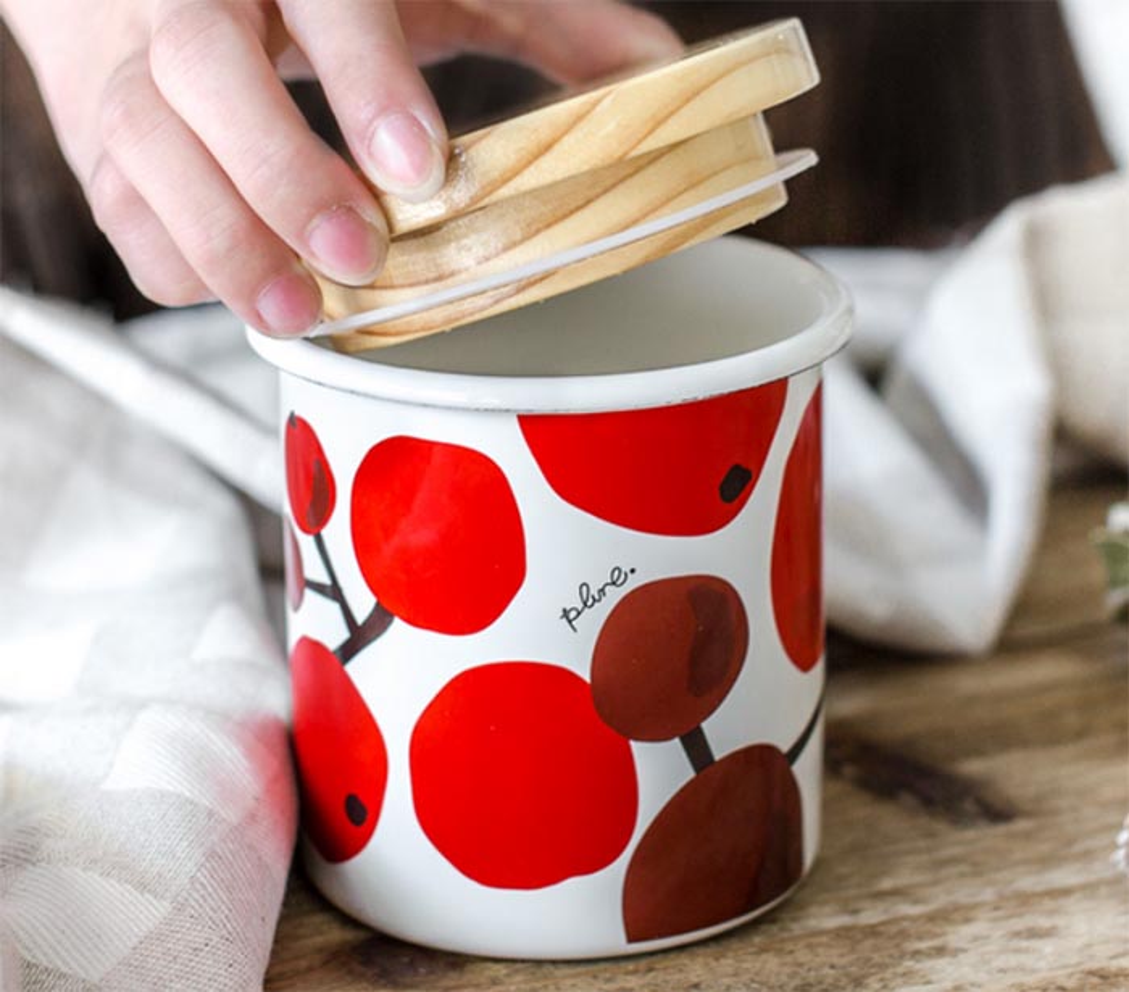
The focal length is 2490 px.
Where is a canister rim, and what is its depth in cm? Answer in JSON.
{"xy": [586, 384], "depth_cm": 43.8}
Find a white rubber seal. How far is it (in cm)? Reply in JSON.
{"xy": [573, 255], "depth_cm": 42.7}
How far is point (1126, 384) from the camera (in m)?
0.64
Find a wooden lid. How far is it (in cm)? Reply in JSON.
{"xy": [584, 184], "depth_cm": 42.6}
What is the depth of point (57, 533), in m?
0.59
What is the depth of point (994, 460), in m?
0.62
